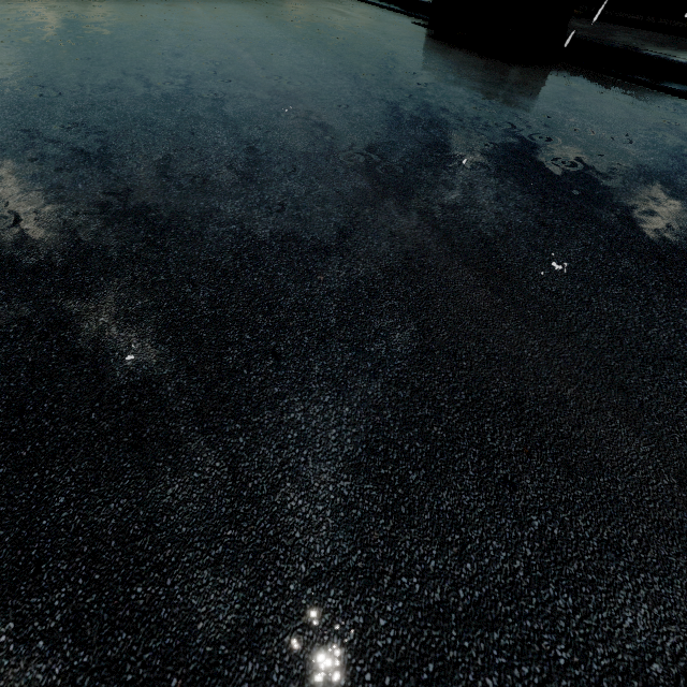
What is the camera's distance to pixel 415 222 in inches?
85.7

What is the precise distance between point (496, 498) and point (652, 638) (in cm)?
46

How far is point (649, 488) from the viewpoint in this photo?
3.73ft

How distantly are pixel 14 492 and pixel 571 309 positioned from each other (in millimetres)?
2312

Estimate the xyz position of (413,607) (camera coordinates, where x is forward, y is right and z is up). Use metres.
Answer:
(0.90, 0.18, -0.69)

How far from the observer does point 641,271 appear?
6.40 feet

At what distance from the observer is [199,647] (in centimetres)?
83

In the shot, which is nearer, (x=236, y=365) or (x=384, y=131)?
(x=236, y=365)

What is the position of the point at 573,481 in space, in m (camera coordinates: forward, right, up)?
(1.14, 0.77, -0.46)

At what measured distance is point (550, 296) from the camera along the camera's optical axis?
5.78ft

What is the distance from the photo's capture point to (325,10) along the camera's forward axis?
8945 millimetres

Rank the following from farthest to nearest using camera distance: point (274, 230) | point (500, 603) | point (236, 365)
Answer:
point (274, 230) > point (236, 365) > point (500, 603)

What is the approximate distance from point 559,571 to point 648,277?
5.78ft

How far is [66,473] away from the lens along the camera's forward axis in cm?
108

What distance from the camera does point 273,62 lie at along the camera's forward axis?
4.82m

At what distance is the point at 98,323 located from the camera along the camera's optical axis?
1.49 metres

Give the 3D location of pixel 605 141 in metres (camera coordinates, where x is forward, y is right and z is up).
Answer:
(3.36, 2.57, 1.98)

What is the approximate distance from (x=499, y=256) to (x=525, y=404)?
39.6 inches

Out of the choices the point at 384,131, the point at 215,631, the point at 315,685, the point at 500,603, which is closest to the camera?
the point at 315,685

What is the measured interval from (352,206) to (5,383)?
1.96 meters

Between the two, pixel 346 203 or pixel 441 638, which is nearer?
pixel 441 638

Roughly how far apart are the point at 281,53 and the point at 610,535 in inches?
268
